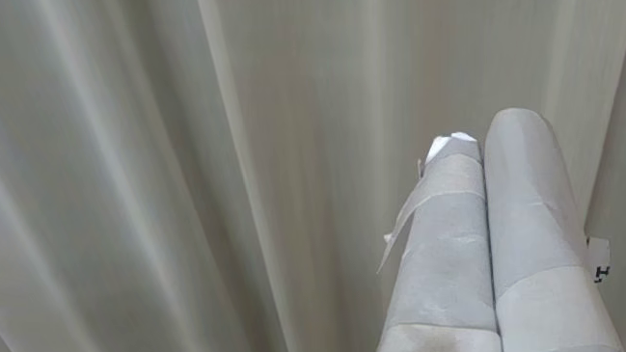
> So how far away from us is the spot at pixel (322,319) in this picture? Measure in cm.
89.3 cm
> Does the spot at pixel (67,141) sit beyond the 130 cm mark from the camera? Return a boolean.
false
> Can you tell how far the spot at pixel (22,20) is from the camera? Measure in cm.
68.5 cm
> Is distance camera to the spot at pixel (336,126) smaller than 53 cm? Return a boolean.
false
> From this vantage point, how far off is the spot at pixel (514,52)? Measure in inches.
24.4 in
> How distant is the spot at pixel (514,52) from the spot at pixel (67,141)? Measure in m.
0.517 m
